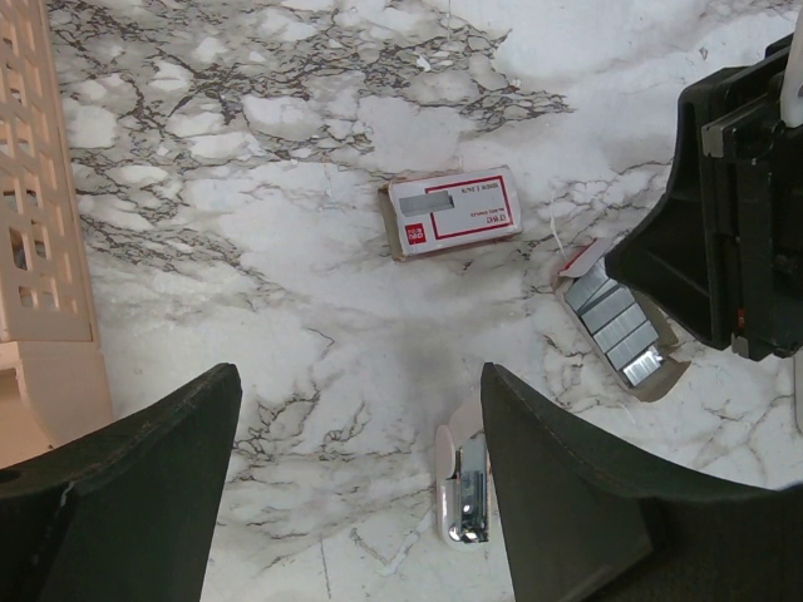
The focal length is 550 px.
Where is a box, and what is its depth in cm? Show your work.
Pixel: (456, 210)
Opposite edges: (386, 224), (515, 194)
Size in pixels = sqrt((515 - 386)**2 + (224 - 194)**2) = 132 px
True size ~ 7.0 cm
Depth = focal length * true size / size in pixels = 550 * 7.0 / 132 = 29.2 cm
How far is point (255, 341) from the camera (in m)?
0.268
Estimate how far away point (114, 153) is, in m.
0.259
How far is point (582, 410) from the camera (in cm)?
30.4
